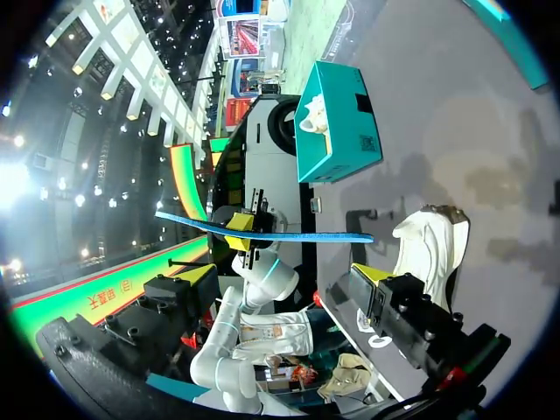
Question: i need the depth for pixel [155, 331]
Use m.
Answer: Looks like 0.044 m.

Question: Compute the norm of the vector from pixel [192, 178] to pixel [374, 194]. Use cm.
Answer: About 656.4 cm, straight-line.

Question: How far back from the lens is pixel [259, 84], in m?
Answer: Pixel [259, 84] sits about 6.043 m away.

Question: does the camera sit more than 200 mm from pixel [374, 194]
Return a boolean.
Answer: true

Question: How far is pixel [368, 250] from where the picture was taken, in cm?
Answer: Pixel [368, 250] sits about 48.2 cm away.

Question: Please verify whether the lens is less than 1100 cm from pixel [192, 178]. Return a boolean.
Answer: true

